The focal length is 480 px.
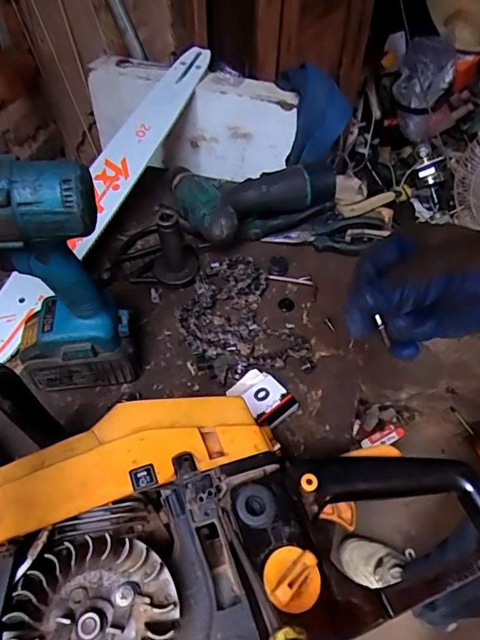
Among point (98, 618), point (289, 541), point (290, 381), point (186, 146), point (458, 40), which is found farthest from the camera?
point (458, 40)

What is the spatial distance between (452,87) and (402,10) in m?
0.398

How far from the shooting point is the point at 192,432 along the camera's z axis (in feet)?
1.109

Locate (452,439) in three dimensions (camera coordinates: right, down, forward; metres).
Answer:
(0.616, 0.346, 1.382)

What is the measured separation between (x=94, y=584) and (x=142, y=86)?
0.721 meters

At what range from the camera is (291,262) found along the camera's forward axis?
61.8 cm

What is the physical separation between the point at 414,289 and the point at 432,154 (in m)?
1.786

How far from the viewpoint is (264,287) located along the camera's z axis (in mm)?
587

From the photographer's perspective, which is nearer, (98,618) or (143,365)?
(98,618)

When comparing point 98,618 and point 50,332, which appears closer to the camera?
point 98,618

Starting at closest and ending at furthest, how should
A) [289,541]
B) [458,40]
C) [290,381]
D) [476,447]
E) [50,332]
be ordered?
[289,541], [50,332], [290,381], [476,447], [458,40]

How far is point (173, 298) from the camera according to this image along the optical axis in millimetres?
590

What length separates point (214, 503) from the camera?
314mm

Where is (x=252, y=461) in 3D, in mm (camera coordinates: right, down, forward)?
(9, 97, 328)

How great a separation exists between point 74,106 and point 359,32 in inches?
33.22

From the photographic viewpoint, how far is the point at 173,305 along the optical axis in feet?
1.911

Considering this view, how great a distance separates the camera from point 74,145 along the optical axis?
1.029m

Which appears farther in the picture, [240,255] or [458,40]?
[458,40]

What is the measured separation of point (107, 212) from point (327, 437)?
0.378 m

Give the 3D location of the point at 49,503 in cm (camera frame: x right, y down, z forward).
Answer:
(-11.9, 11.4, 29.7)

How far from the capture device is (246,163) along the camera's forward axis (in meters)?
0.739

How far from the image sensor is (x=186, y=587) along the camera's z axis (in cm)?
30.5

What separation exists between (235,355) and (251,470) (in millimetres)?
208
